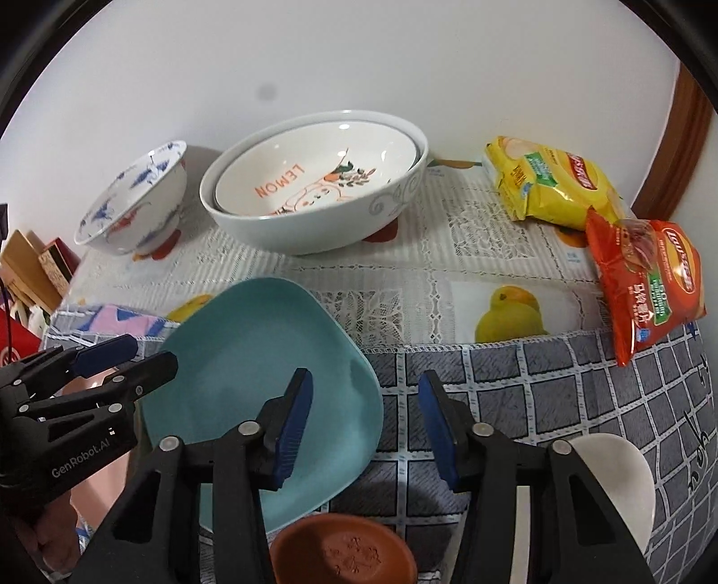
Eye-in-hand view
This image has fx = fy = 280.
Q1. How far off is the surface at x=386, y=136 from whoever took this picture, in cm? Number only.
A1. 23.4

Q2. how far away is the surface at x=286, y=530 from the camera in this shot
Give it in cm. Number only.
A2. 9.4

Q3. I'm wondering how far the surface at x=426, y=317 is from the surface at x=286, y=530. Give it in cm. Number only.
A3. 15.1

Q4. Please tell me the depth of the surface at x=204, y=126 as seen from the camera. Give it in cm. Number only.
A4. 25.5

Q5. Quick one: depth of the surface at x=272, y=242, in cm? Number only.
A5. 17.9

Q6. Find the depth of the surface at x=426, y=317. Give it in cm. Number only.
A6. 17.8

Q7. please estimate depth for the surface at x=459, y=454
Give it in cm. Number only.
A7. 6.8

